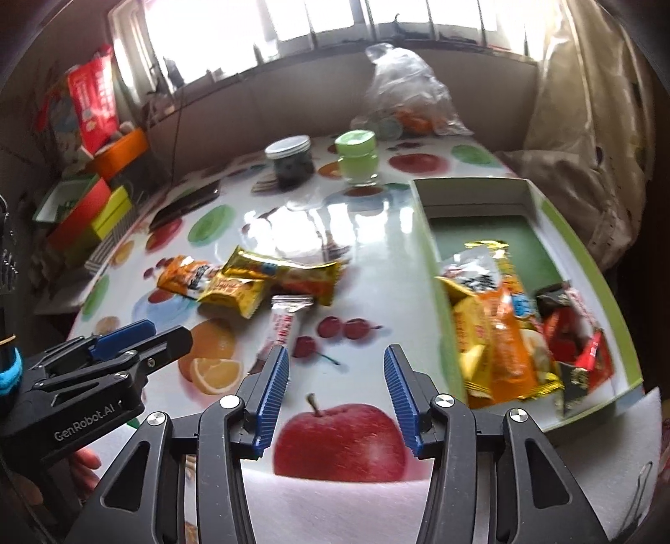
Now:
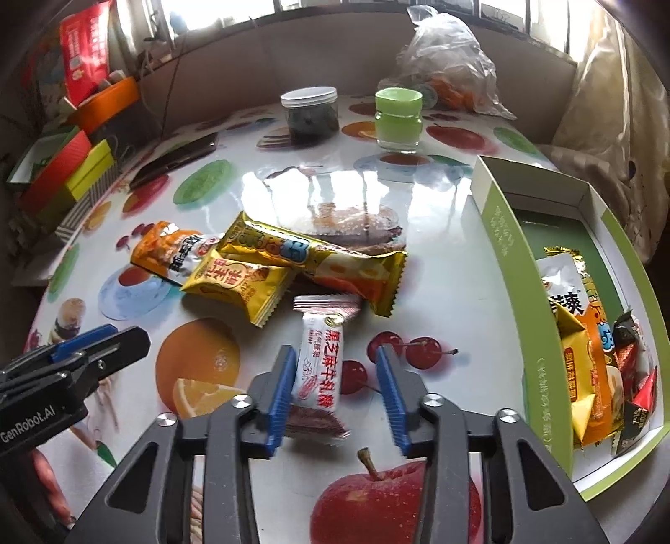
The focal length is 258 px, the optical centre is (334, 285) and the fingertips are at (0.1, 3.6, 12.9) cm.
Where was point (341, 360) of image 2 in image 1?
[295, 334]
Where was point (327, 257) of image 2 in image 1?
[288, 270]
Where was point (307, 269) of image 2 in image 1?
[278, 279]
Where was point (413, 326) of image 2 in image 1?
[349, 311]
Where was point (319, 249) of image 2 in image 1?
[284, 266]
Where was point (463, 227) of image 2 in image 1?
[402, 238]
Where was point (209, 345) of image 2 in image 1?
[215, 335]
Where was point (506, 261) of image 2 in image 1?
[429, 260]
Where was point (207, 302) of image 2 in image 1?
[215, 307]
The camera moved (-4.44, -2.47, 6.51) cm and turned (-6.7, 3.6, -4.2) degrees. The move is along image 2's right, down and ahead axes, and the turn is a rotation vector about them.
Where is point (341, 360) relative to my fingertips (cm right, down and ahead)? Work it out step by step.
Match in image 1: (295, 334)
Lens distortion: small
Without the rotation = (295, 334) rotated by (6.7, -3.6, 4.2) degrees = (277, 300)
Disparity in x = 277 - 341 = -64 px
Pixels from centre = 277 - 334 = -57 px
Depth = (focal length × move right - pixels from centre × move ahead) / disparity = (258 × (-4.44) - (-57) × 6.51) / (-64) = (-1145.52 - (-371.07)) / (-64) = -774.45 / (-64) = 12.1 cm
Right of the camera ≈ 0.4 cm
Down from the camera ≈ 3.7 cm
From the fingertips = (right, down, depth) - fingertips = (0.4, 3.7, 12.1) - (0.1, 3.6, 12.9) = (0.3, 0.1, -0.8) cm
Between the fingers? yes
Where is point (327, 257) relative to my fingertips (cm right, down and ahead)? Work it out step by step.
Match in image 1: (288, 270)
Lens distortion: small
Without the rotation = (288, 270) rotated by (6.7, -3.6, 4.2) degrees = (273, 235)
Disparity in x = 273 - 327 = -54 px
Pixels from centre = 273 - 334 = -61 px
Depth = (focal length × move right - pixels from centre × move ahead) / disparity = (258 × (-4.44) - (-61) × 6.51) / (-54) = (-1145.52 - (-397.11)) / (-54) = -748.41 / (-54) = 13.9 cm
Right of the camera = (x - centre x) × depth / focal length = (327 - 334) × 13.9 / 258 = -0.4 cm
Down from the camera = (y - centre y) × depth / focal length = (257 - 285) × 13.9 / 258 = -1.5 cm
From the fingertips = (right, down, depth) - fingertips = (-0.4, -1.5, 13.9) - (0.1, 3.6, 12.9) = (-0.5, -5.1, 1.0) cm
Between the fingers? no
